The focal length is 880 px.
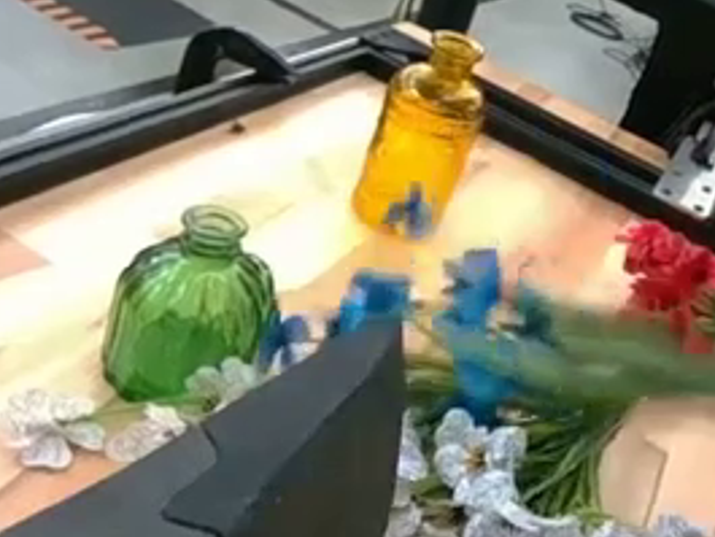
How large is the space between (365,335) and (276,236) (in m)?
0.44

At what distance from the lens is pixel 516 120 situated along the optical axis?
765 mm

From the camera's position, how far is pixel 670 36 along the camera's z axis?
0.97 metres

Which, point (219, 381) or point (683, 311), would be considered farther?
point (683, 311)

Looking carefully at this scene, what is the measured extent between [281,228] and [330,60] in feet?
0.81

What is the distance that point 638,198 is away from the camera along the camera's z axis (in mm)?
700

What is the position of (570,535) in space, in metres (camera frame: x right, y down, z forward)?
(0.077, 0.096, 0.312)

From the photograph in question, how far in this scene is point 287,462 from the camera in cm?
7.1

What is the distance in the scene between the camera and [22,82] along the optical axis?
7.626 feet

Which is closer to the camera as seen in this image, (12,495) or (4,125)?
(12,495)

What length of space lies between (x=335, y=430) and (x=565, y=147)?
69.0 centimetres

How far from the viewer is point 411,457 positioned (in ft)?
1.13

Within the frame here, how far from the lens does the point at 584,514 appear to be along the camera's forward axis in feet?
1.12

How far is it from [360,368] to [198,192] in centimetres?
47.2

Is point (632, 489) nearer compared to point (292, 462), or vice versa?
point (292, 462)

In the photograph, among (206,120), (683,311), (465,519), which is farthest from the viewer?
(206,120)

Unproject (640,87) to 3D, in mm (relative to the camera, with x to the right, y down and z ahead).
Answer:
(343, -218, 1008)

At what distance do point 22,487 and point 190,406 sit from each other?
67 millimetres

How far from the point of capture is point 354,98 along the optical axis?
72.4cm

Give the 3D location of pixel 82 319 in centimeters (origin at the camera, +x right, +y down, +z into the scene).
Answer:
(-12.3, 2.2, 43.6)

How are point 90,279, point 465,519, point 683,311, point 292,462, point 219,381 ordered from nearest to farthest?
point 292,462
point 465,519
point 219,381
point 90,279
point 683,311

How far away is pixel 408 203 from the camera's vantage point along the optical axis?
0.56 m

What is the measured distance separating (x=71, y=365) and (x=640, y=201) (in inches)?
18.42
